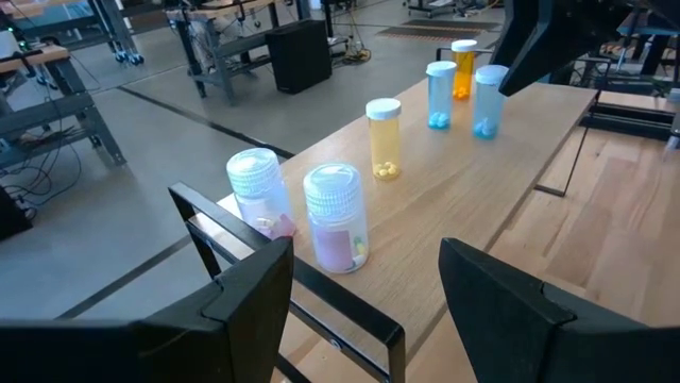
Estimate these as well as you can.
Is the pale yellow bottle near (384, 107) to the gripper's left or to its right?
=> right
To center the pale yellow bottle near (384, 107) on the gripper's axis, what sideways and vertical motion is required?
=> right by 0.021m, then up by 0.028m
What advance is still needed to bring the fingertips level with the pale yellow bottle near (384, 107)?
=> 0.172m
